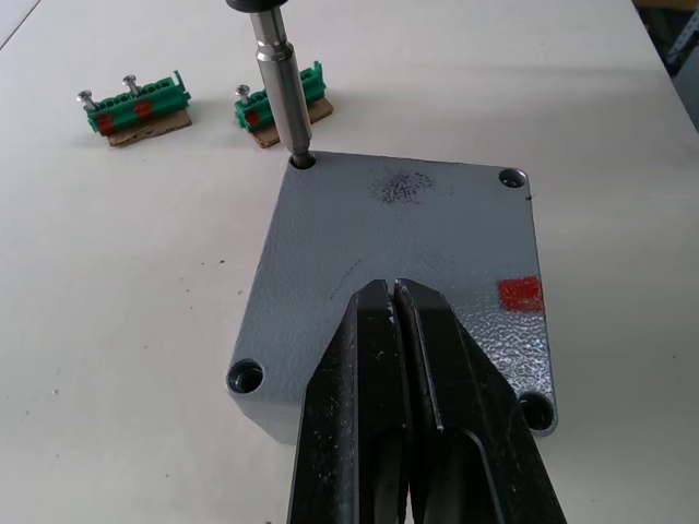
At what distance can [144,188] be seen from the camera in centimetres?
20.0

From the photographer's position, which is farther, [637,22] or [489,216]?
[637,22]

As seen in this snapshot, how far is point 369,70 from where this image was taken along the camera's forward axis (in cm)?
24.3

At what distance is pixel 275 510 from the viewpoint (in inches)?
5.11

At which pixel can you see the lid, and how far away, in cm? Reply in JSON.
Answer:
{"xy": [404, 272], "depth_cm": 10.4}

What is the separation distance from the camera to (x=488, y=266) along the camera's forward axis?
0.357ft

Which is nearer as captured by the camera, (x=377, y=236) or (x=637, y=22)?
(x=377, y=236)

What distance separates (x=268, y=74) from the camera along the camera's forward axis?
0.104 m

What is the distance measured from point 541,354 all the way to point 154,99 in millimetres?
208

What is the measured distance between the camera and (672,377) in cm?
15.1

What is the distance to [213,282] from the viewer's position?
172mm

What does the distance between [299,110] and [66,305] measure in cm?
12.5

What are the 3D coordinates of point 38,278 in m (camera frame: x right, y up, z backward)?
(-0.128, -0.007, -0.174)

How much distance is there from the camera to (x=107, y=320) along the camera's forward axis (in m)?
0.164

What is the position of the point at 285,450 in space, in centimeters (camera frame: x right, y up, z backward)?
(-2.1, -6.1, -13.8)

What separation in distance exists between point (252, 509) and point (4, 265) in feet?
0.473
